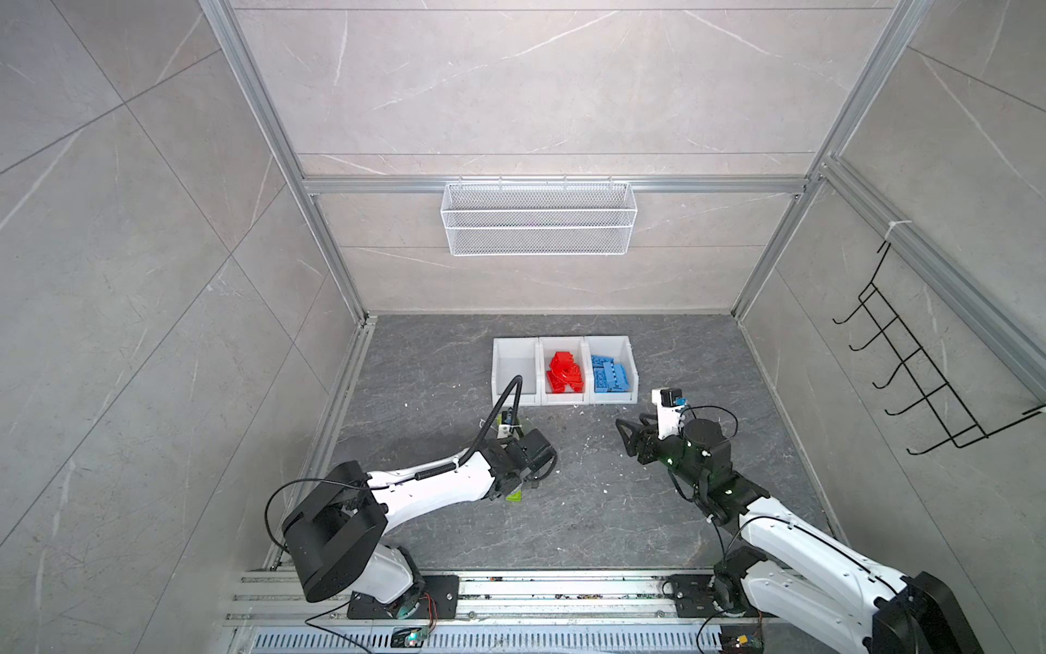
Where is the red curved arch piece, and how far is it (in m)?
(563, 371), 1.012 m
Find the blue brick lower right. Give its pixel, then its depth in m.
(610, 376), 1.013 m
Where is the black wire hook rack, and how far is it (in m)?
(871, 299), 0.795 m
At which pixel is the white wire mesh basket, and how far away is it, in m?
(476, 222), 0.903 m
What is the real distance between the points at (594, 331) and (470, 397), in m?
0.418
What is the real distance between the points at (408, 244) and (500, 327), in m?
0.348
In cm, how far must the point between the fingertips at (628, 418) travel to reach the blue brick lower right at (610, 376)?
19.7
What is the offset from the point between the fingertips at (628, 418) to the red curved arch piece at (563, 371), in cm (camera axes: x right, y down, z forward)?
-12.1, -8.6, 18.3
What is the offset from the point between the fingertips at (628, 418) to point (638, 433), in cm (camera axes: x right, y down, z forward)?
-0.6, 1.1, -9.8
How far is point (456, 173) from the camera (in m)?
0.929
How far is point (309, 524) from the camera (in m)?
0.448
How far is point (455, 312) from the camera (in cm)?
126.1
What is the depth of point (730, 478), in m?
0.657
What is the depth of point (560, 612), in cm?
74.2
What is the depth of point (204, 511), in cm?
68.9
